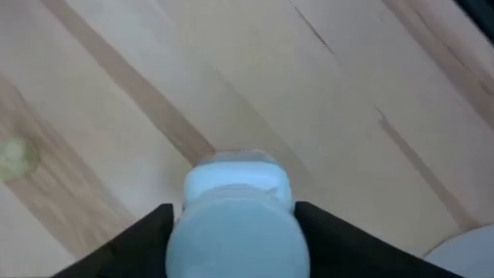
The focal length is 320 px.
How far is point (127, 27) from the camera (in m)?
0.162
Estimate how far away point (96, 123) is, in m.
0.171
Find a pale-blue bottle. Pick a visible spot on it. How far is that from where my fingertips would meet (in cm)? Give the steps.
Where the fingertips would meet: at (233, 218), depth ≈ 11.0 cm
Pale-blue bottle: at (237, 262), depth ≈ 8.0 cm
Ahead = object depth - fingertip depth = 8.0 - 11.0 = -3.0 cm
Right of the fingertips ≈ -0.2 cm
Down from the fingertips ≈ 0.6 cm
Distance = √(ahead² + right² + down²) = √((-3.0)² + (-0.2)² + 0.6²) = 3.1 cm
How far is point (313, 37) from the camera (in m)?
0.152
